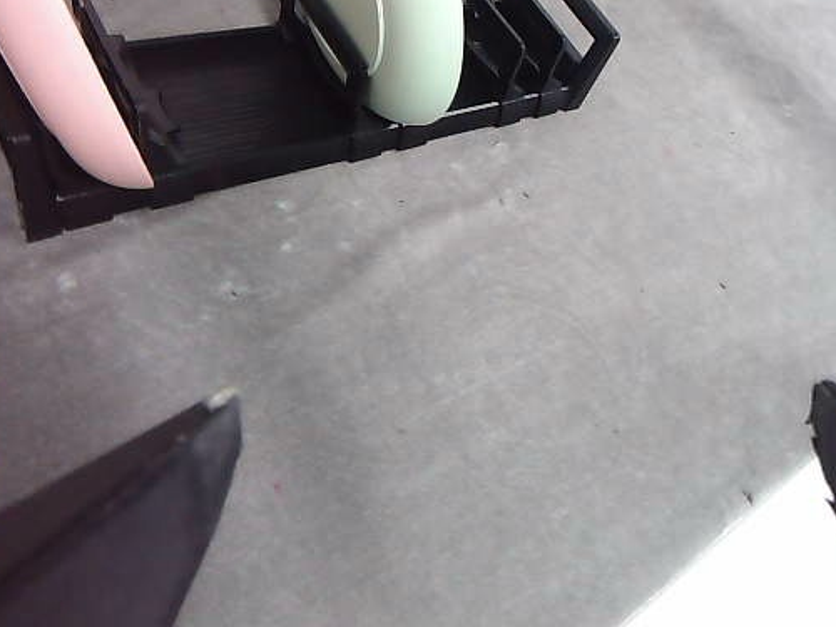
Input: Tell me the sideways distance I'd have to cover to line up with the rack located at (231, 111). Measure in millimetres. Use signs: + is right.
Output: -192
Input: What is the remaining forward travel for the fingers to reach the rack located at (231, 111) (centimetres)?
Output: 38.1
